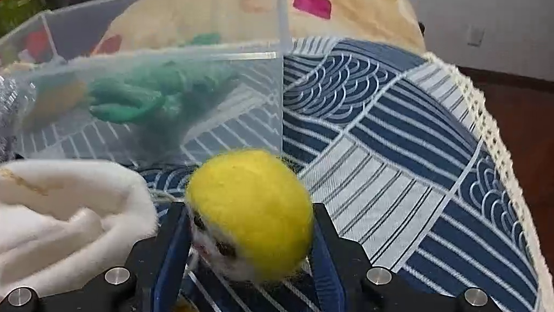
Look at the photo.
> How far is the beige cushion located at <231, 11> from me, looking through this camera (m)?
0.298 m
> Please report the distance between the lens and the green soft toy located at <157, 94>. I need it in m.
0.165 m
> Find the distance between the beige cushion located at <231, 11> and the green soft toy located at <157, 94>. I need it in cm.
16.5 cm
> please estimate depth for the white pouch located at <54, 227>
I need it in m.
0.096 m
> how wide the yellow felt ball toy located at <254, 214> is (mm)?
40 mm
